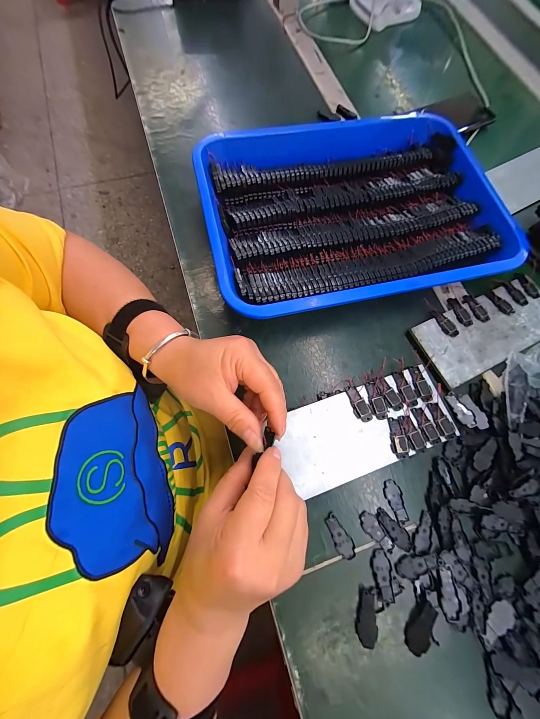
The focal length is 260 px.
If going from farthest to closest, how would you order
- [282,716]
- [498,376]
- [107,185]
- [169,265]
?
[107,185] > [169,265] > [282,716] > [498,376]

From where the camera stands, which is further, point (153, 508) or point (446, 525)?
point (446, 525)

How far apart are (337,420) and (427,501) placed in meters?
0.118

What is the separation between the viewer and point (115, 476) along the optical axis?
0.205m

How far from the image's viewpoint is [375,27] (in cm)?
53.5

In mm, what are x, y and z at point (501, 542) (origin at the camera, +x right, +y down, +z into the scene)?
(221, 175, 245)

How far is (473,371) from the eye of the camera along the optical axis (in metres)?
0.293

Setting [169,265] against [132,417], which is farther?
[169,265]

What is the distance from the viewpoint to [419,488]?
0.260 meters

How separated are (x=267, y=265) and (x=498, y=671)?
425 mm

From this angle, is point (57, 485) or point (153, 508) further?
point (153, 508)

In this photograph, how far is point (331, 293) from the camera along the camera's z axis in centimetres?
27.4

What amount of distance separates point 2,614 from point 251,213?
37.6 cm

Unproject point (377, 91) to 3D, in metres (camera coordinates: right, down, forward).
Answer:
(0.188, -0.465, 0.462)

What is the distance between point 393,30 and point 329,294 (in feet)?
2.304

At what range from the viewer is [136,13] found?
52.2 centimetres

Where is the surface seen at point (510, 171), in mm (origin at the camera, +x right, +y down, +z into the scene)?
(378, -294, 412)

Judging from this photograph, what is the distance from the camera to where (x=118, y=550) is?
0.622 ft

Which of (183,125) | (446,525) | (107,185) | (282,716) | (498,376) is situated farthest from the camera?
(107,185)

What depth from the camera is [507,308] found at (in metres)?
0.322

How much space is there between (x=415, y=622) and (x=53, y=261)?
0.456 m

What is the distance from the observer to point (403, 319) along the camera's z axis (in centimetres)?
31.3

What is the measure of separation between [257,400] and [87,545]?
15.8 centimetres
